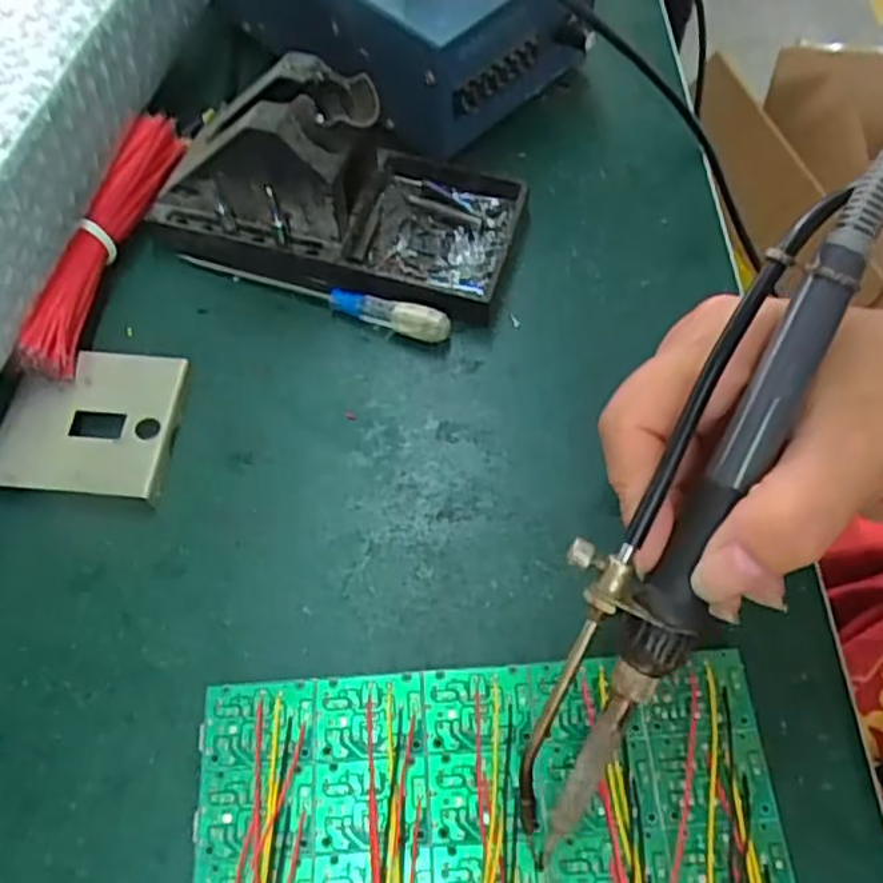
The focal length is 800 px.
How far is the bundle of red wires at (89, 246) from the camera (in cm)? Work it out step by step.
Edge pixels: (165, 115), (38, 371)
True span ≈ 12.4 cm
Span in the image = √((165 - 38)² + (371 - 115)²) = 286 px
Distance = focal length · true span / span in the image = 800 · 12.4 / 286 = 34.7 cm
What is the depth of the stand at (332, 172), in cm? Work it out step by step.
Edge pixels: (192, 138), (513, 244)
True span ≈ 14.5 cm
Span in the image = √((513 - 192)² + (244 - 138)²) = 338 px
Distance = focal length · true span / span in the image = 800 · 14.5 / 338 = 34.3 cm
